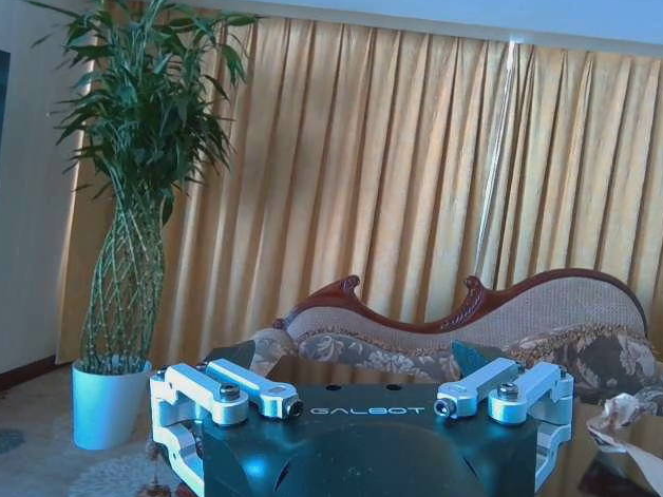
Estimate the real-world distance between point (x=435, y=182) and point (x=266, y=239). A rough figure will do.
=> 1.1 meters
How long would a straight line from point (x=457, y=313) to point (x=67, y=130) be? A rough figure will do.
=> 1.9 meters
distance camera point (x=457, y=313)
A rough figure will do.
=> 1.9 meters
